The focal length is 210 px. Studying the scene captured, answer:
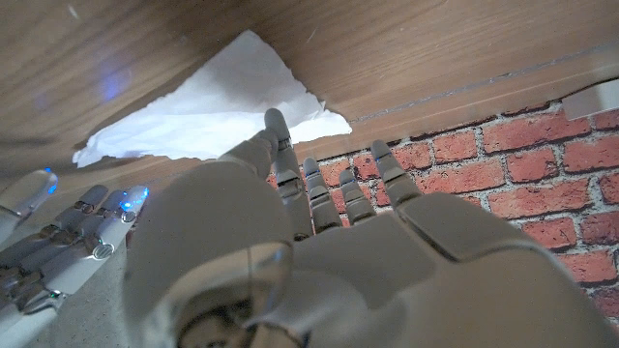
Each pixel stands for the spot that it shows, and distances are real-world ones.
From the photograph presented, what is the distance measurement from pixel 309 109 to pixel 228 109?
0.230 feet

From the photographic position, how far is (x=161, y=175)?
34.8 cm

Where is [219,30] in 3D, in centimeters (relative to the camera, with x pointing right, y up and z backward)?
(-3.9, 6.3, -9.9)

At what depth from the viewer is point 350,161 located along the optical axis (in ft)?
1.797

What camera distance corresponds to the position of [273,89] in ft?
0.524

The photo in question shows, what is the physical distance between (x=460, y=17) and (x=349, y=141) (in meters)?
0.280

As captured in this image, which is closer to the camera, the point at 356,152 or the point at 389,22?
the point at 389,22

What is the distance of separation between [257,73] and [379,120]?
220mm

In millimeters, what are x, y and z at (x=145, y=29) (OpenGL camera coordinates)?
(-67, 58, -90)

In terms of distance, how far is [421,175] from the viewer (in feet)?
1.668

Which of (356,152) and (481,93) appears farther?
(356,152)

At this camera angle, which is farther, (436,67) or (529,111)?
(529,111)

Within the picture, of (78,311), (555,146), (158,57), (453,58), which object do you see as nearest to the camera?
(158,57)

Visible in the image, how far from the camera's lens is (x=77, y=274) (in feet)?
0.606

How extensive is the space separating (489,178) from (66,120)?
658 millimetres

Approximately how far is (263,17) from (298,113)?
0.103 m

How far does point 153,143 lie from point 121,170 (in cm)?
11.5

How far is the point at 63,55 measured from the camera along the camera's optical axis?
9.4 cm

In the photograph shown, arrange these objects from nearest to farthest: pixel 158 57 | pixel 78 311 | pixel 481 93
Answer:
pixel 158 57
pixel 481 93
pixel 78 311

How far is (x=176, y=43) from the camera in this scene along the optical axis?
0.329ft

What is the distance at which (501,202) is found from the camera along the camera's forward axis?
0.471 m

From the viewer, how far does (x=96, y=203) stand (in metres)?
0.216

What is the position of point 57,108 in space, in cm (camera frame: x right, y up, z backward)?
(-14.8, 3.9, -12.8)
